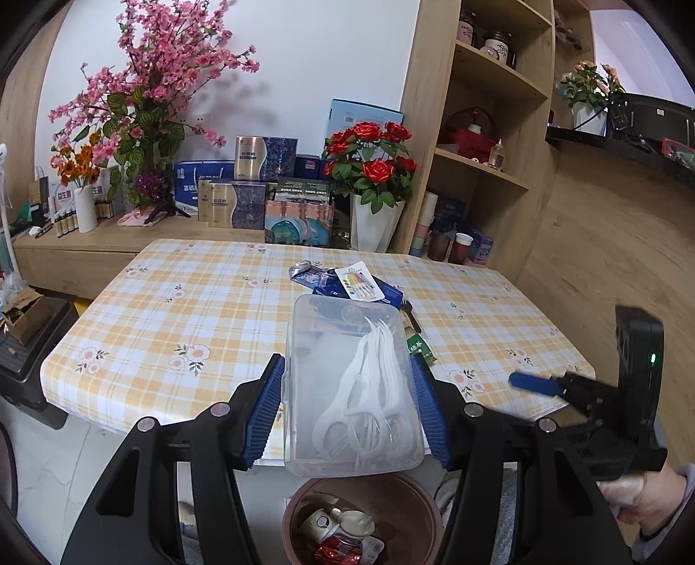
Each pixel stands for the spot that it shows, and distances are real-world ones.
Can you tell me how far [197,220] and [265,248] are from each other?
1.435ft

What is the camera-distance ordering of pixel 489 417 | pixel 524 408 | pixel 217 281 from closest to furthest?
pixel 489 417 < pixel 524 408 < pixel 217 281

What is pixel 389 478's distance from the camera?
0.395m

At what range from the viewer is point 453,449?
61 millimetres

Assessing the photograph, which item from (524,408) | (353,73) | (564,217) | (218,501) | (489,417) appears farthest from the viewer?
(353,73)

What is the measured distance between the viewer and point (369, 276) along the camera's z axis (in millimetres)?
578

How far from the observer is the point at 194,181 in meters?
0.860

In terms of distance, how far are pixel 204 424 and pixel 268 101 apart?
111.5 centimetres

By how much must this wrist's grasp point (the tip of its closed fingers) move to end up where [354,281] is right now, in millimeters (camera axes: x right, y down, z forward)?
(19, -50, 426)

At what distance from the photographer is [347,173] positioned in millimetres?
670

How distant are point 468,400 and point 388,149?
0.609m

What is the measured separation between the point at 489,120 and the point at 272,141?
877 mm

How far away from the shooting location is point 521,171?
0.765m

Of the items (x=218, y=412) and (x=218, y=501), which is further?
(x=218, y=412)

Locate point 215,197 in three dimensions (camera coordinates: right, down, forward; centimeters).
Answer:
(-45.4, -31.7, 81.5)

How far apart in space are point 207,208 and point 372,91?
0.783m

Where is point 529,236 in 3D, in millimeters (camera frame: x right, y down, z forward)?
(702, -200, 832)

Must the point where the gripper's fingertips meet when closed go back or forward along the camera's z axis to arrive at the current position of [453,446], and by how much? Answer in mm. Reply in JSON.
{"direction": "back", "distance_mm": 68}

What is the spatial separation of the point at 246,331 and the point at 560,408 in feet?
2.097

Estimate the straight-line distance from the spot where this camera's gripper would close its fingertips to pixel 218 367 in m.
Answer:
0.293

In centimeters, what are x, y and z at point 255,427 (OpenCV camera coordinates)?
(-2.8, 4.2, 7.1)

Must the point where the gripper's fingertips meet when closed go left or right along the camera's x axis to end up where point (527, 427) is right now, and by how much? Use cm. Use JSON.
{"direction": "right", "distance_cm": 5.7}

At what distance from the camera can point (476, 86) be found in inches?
30.19

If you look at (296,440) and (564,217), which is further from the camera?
(564,217)

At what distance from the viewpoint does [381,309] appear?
13.0 cm

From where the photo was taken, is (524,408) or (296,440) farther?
(524,408)

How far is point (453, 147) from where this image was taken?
687 mm
